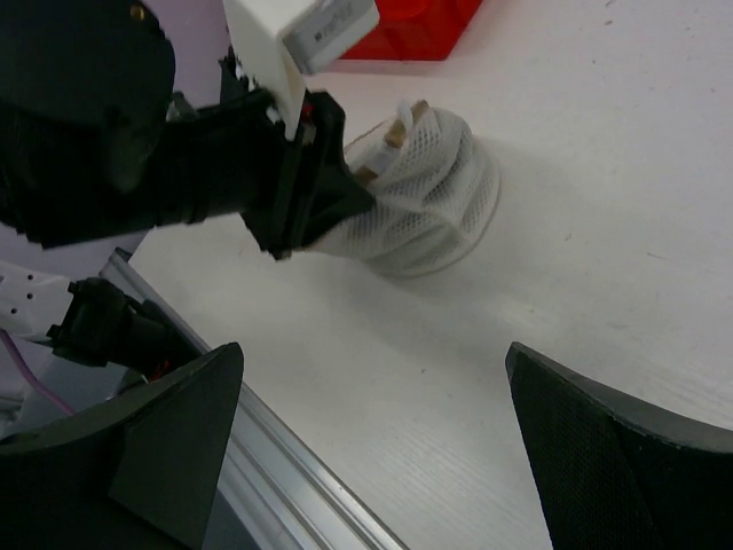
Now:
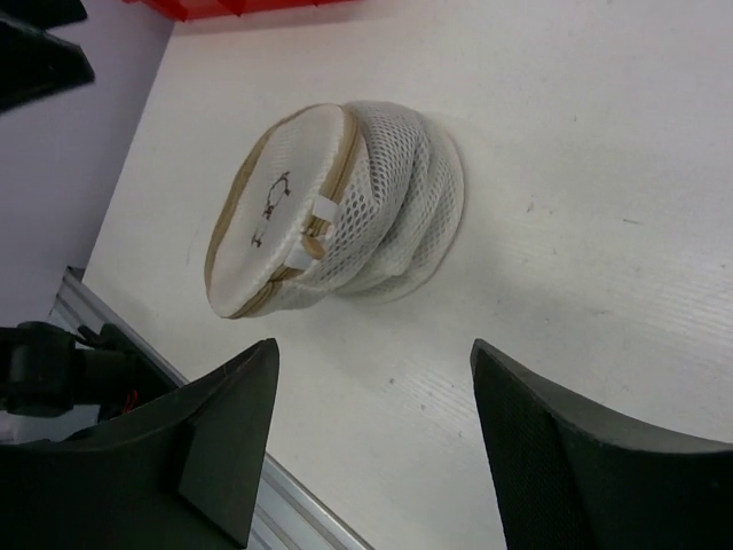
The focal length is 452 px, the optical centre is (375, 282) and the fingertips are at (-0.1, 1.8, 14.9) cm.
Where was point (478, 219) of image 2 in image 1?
[507, 224]
